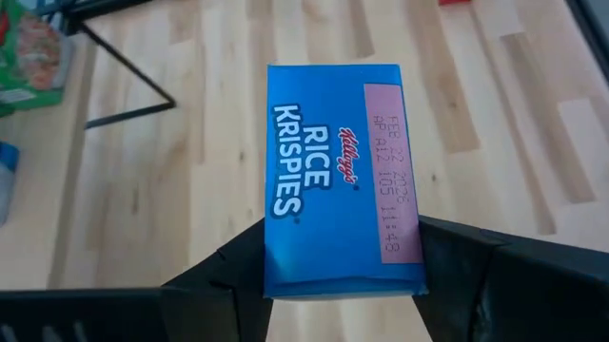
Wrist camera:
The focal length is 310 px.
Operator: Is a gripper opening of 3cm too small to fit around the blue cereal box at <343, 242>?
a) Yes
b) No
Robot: a) Yes
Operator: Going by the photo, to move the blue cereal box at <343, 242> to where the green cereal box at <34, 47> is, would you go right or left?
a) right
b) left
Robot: b) left
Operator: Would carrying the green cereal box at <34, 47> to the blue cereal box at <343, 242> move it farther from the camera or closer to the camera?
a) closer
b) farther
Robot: a) closer
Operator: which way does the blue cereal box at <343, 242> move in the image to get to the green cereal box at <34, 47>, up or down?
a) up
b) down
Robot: a) up
